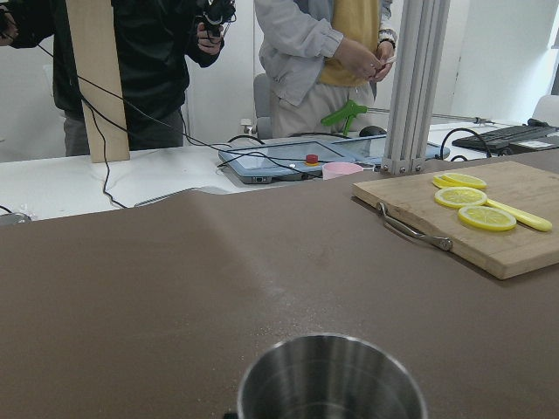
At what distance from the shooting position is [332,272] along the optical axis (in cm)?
37.9

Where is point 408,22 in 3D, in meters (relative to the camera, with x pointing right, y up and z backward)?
(0.178, 0.263, -0.563)

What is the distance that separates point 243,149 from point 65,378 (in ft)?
2.862

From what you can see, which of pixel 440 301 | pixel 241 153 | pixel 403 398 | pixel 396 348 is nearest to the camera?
pixel 403 398

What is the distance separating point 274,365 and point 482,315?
26.2 cm

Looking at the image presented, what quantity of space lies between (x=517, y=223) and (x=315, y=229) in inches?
8.68

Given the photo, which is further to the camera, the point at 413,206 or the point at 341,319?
the point at 413,206

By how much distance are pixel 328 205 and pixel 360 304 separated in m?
0.216

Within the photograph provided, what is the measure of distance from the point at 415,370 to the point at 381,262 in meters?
0.142

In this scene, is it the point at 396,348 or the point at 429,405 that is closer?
the point at 429,405

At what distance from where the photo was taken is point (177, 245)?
16.59 inches

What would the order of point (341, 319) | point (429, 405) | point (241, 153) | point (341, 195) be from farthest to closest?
point (241, 153)
point (341, 195)
point (341, 319)
point (429, 405)

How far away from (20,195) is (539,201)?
3.009 feet

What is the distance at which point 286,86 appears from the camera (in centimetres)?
134.1

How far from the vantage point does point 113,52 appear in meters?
0.976

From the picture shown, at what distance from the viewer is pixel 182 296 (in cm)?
33.9

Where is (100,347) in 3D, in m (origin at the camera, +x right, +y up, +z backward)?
(-0.124, -0.094, -0.280)

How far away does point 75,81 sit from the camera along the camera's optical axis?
3.293ft

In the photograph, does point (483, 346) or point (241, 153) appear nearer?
point (483, 346)

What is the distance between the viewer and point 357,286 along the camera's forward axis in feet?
1.175

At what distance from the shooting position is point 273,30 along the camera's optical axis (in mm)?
1219

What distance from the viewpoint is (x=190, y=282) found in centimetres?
35.8

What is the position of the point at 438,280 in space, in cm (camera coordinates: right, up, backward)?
(14.4, -6.3, -37.0)
